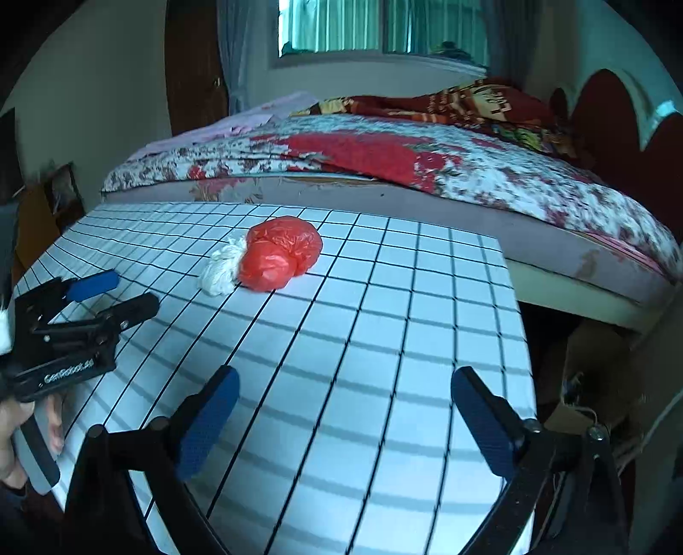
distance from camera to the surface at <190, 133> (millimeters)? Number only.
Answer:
808
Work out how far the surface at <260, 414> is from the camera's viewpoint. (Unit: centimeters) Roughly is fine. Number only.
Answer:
17
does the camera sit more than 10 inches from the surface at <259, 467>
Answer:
No.
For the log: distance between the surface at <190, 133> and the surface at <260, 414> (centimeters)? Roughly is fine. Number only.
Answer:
115
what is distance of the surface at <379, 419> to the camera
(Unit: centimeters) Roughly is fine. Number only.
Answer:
16
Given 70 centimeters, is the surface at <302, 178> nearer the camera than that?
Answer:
Yes.
